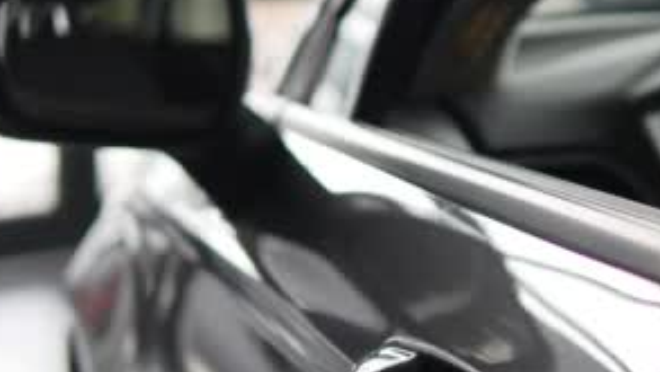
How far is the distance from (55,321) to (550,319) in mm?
4287

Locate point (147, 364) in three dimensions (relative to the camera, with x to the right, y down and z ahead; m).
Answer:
(-0.17, 0.17, 1.42)

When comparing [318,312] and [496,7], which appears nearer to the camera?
[318,312]

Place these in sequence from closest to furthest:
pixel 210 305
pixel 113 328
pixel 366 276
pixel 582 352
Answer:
pixel 582 352, pixel 366 276, pixel 210 305, pixel 113 328

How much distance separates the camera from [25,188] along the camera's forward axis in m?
6.16

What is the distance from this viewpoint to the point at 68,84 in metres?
1.32

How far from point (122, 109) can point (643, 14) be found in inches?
37.5

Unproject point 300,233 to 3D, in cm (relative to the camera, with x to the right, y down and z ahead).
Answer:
(-2, 4, 117)

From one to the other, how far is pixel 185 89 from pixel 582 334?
25.6 inches

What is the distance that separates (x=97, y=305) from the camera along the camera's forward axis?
1.70 metres

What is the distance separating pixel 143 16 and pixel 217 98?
0.32 ft

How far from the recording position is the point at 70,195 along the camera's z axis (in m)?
6.11

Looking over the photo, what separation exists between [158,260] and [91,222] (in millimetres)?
4747

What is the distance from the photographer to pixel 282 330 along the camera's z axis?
1099 millimetres

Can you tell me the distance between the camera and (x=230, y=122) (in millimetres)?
1361

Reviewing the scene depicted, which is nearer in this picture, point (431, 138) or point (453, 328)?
point (453, 328)

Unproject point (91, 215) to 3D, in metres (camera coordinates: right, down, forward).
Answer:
(-0.96, 0.12, 6.13)

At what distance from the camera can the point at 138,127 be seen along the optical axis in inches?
51.4

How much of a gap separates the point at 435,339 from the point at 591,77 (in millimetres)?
737

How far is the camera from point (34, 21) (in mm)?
1322

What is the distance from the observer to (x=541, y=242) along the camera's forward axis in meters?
0.91

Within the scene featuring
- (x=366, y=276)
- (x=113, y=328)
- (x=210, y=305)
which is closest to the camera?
(x=366, y=276)

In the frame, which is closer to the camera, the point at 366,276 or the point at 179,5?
the point at 366,276
